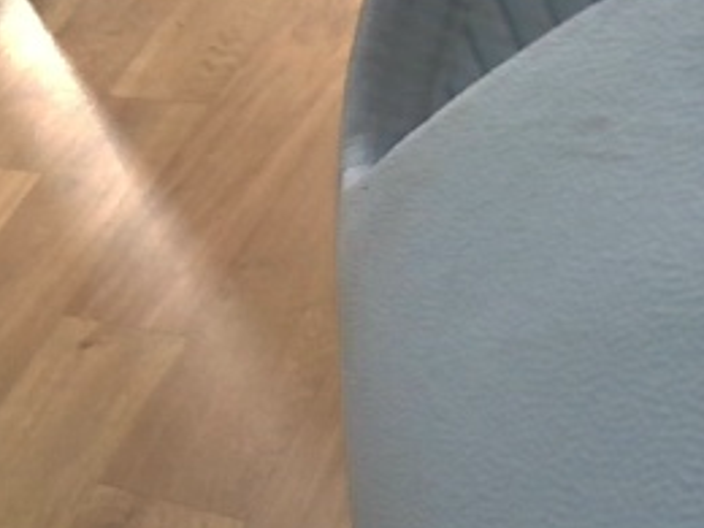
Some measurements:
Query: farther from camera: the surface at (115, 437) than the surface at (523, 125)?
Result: Yes
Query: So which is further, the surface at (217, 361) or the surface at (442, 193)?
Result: surface at (217, 361)
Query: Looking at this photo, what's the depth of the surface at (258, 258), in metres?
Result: 0.800
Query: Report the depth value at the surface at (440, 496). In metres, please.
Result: 0.073
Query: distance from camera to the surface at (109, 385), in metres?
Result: 0.742
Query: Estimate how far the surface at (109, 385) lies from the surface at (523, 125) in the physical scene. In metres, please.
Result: 0.696
